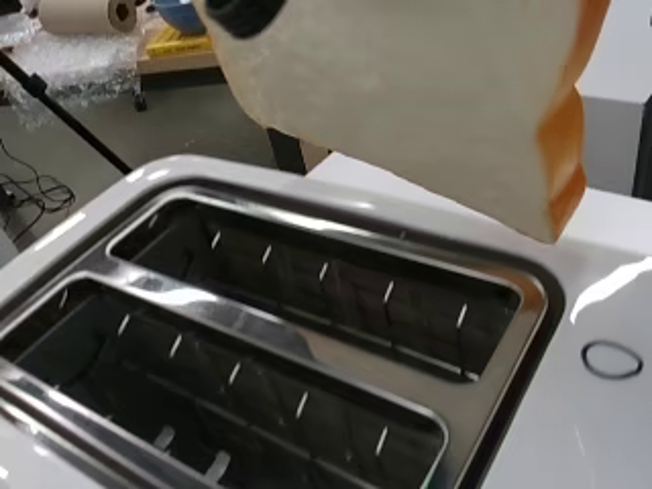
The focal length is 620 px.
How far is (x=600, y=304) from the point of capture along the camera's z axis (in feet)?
0.52

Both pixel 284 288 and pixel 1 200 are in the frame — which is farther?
pixel 1 200

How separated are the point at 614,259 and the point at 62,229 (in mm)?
187

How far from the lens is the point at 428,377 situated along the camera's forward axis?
152 mm

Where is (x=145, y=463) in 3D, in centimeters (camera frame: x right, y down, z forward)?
(-4.4, 5.3, 14.9)

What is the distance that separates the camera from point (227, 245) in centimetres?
24.0

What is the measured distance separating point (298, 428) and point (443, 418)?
0.06 meters

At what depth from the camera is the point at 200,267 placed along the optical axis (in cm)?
25.1

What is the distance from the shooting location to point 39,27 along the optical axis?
1.36 metres

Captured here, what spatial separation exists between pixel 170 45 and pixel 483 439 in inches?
45.92

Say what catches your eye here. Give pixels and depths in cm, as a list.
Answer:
- glossy white plastic toaster [602,306]: 15.7 cm

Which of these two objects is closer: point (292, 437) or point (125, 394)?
point (292, 437)

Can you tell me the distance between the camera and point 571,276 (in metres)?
0.17

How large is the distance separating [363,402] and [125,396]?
0.376 ft

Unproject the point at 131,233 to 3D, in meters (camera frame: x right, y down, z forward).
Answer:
(-0.072, -0.004, 0.227)

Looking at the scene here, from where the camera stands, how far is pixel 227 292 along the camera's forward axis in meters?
0.25

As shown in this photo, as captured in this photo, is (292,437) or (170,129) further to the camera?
(170,129)

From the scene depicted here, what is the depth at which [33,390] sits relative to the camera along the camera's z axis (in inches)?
6.90
